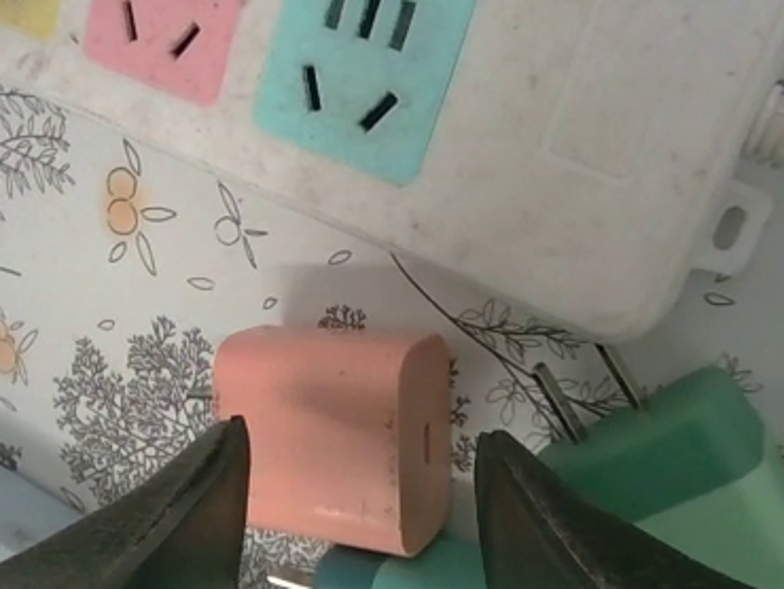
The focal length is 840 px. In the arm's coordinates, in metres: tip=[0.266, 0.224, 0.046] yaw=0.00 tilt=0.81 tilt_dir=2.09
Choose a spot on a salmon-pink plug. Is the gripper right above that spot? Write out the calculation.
Salmon-pink plug: pixel (329, 435)
Where the gripper would land: (376, 437)
Gap right in the image ≈ -0.010 m
Gap up in the image ≈ -0.001 m
Image right, in the arm's axes = (cos(yaw), sin(yaw)) = (cos(0.00), sin(0.00)) = (1.000, 0.000)
Image up, in the arm's axes = (-sin(yaw), cos(yaw)) = (0.000, 1.000)
Move = gap right * image right + gap up * image up = -0.010 * (1.000, 0.000) + (-0.001) * (0.000, 1.000) = (-0.010, -0.001) m
New position = tip + move = (0.266, 0.224) + (-0.010, -0.001) = (0.256, 0.223) m
Distance to move = sqrt((-0.010)^2 + (-0.001)^2) = 0.010 m
Lined up (within 0.02 m)? 0.010 < 0.02, so yes
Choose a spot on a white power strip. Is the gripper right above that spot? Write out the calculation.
White power strip: pixel (577, 68)
Where the gripper would land: (376, 437)
Gap right in the image ≈ 0.035 m
Gap up in the image ≈ 0.063 m
Image right, in the arm's axes = (cos(yaw), sin(yaw)) = (cos(0.00), sin(0.00)) = (1.000, 0.000)
Image up, in the arm's axes = (-sin(yaw), cos(yaw)) = (0.000, 1.000)
Move = gap right * image right + gap up * image up = 0.035 * (1.000, 0.000) + 0.063 * (0.000, 1.000) = (0.035, 0.063) m
New position = tip + move = (0.266, 0.224) + (0.035, 0.063) = (0.301, 0.287) m
Distance to move = sqrt(0.035^2 + 0.063^2) = 0.072 m
Lined up (within 0.02 m)? 0.072 >= 0.02, so no
